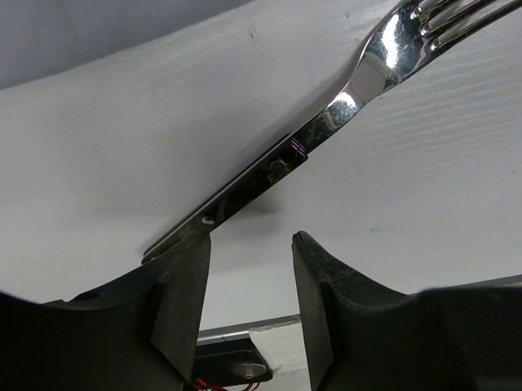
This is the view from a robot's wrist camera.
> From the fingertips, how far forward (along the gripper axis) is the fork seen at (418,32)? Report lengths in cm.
Around 2.9 cm forward.
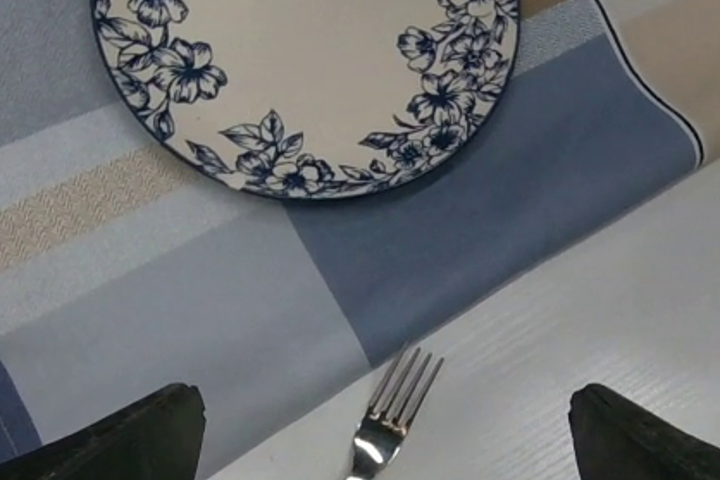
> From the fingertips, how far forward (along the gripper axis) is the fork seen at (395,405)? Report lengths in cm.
Around 10.2 cm forward.
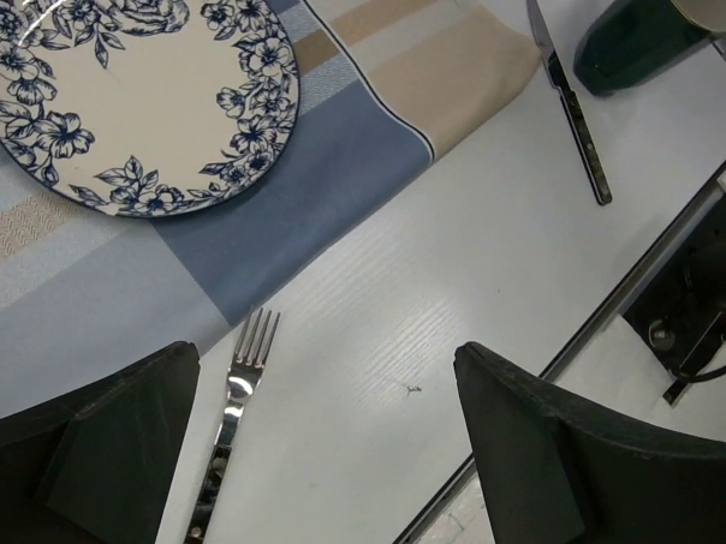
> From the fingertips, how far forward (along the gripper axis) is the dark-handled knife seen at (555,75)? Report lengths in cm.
Around 37.0 cm forward.
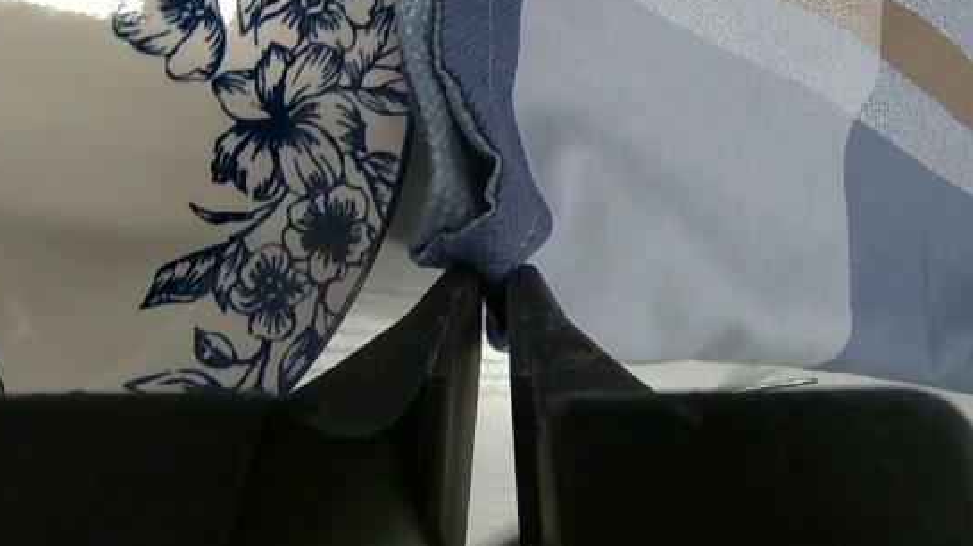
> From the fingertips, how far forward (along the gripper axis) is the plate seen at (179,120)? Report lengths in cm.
Around 3.0 cm forward.
